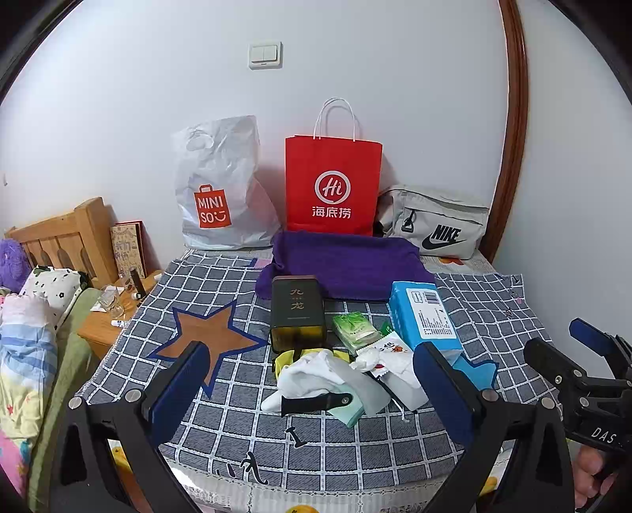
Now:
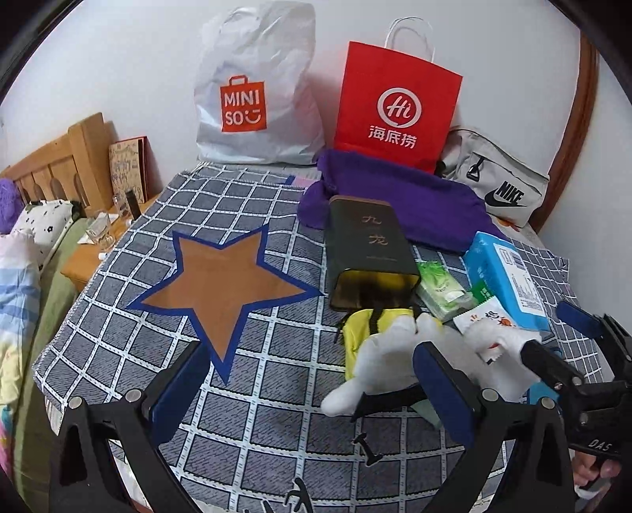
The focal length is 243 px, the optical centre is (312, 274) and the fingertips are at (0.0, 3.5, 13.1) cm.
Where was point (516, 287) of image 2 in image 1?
[421, 320]
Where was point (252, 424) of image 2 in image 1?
[224, 420]
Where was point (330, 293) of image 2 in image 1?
[271, 342]
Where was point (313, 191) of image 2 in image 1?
[266, 272]
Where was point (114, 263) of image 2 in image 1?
[134, 329]
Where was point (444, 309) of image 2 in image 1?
[353, 346]
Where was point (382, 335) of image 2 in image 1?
[293, 364]
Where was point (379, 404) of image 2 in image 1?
[295, 406]
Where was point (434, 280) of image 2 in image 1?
[351, 326]
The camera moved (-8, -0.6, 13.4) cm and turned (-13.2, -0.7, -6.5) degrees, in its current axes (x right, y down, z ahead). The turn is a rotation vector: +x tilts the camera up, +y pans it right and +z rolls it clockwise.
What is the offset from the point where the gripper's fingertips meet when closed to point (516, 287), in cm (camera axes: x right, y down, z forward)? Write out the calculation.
Match in image 1: (421, 320)
Lens distortion: too large to triangulate
Estimated depth ≈ 21.8 cm
Right of the camera ≈ 25.0 cm
Down from the camera ≈ 1.7 cm
Offset = (right, down, depth) - fingertips = (25.0, 1.7, 21.8) - (0.0, 3.5, 13.1) = (25.0, -1.8, 8.7) cm
Would the fingertips close on that exact spot? no
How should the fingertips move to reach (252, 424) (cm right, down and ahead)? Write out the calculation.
Match in image 1: (224, 420)
Lens distortion: too large to triangulate
Estimated depth ≈ 15.9 cm
Right of the camera ≈ -4.6 cm
Down from the camera ≈ 11.7 cm
Offset = (right, down, depth) - fingertips = (-4.6, 11.7, 15.9) - (0.0, 3.5, 13.1) = (-4.6, 8.2, 2.8) cm
Would the fingertips close on that exact spot? no
